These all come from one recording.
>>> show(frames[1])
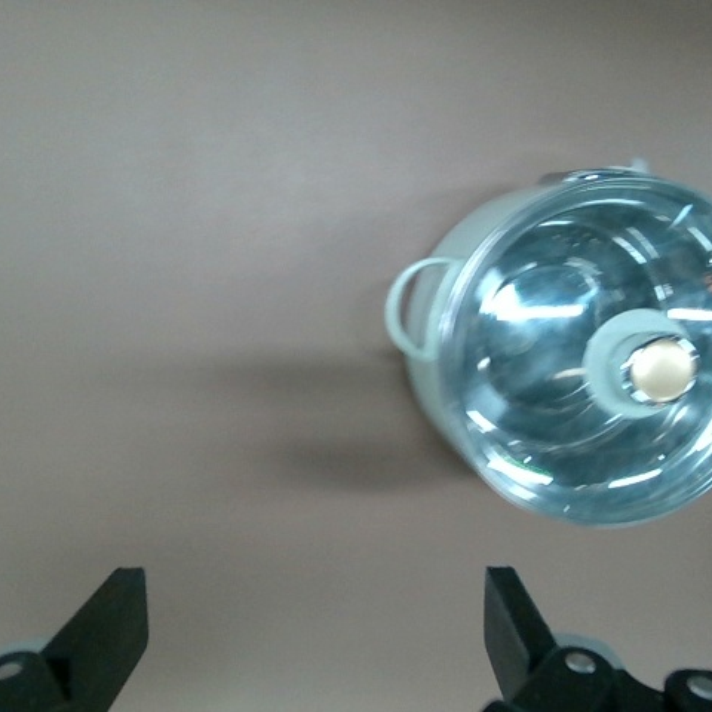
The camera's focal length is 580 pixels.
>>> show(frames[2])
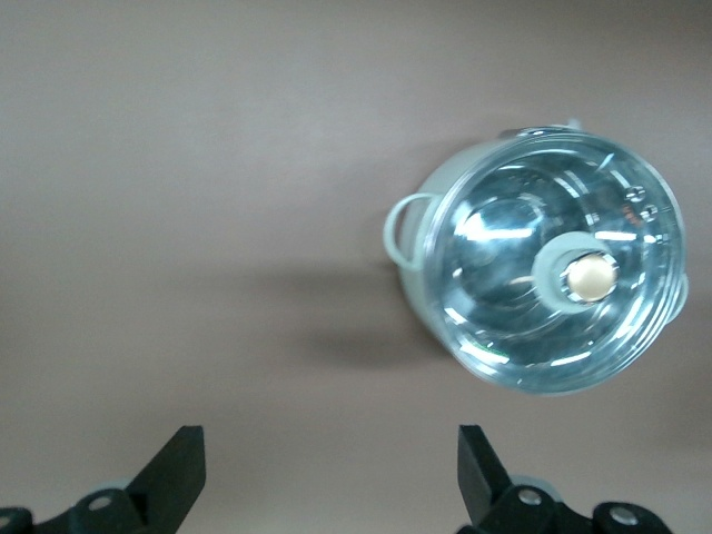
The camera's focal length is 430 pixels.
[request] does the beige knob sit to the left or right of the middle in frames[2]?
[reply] right
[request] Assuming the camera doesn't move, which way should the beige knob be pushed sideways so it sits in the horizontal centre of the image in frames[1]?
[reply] left
